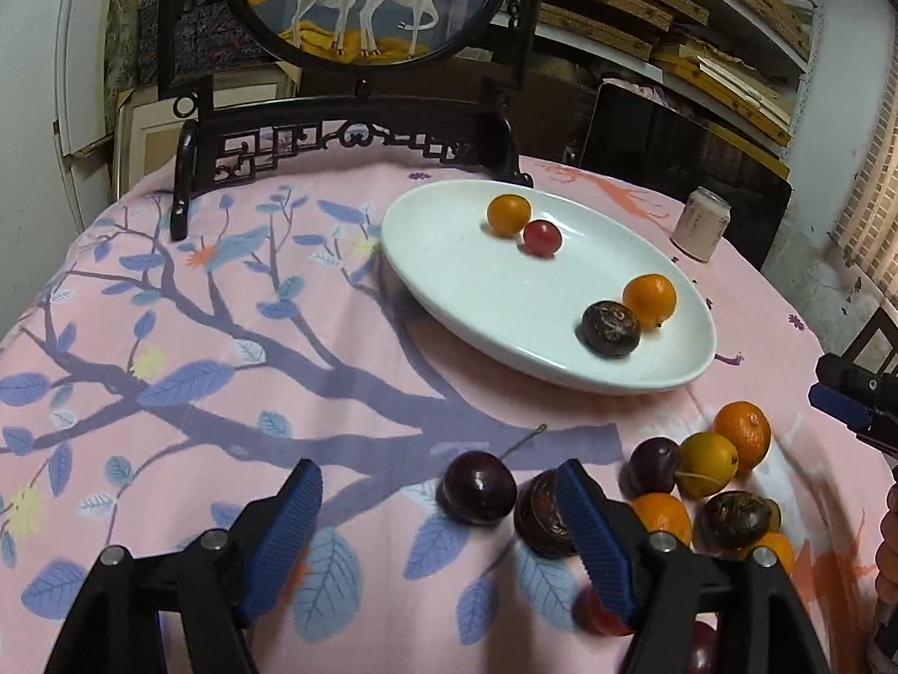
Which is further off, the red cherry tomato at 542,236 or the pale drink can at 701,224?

pale drink can

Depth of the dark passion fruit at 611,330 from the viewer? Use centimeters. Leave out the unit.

21.4

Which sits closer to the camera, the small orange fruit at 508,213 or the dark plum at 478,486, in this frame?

dark plum

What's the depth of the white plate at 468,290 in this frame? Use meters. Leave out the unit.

0.253

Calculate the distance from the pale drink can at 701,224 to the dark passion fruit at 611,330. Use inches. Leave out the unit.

13.1

